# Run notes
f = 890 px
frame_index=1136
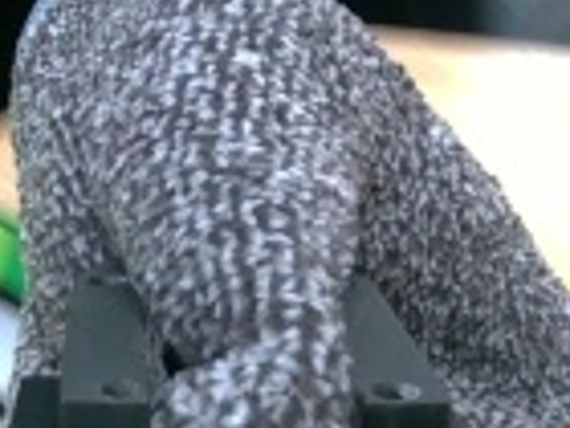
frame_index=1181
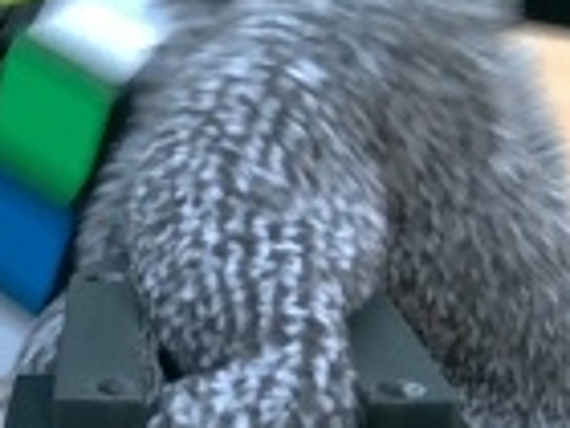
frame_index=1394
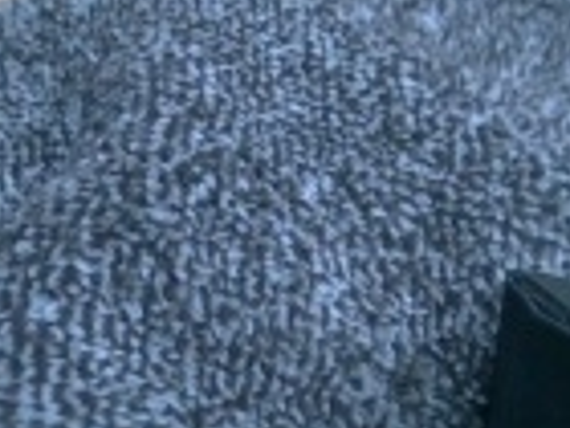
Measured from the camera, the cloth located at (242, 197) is 0.10m away.
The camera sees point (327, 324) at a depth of 0.09m.
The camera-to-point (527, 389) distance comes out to 0.09m.
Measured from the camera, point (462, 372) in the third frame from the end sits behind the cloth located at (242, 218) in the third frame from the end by 0.04m.
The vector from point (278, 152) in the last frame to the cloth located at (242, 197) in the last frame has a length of 0.01m.
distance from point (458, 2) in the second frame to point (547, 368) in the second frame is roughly 0.05m
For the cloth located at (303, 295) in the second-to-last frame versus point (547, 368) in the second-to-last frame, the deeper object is point (547, 368) in the second-to-last frame.
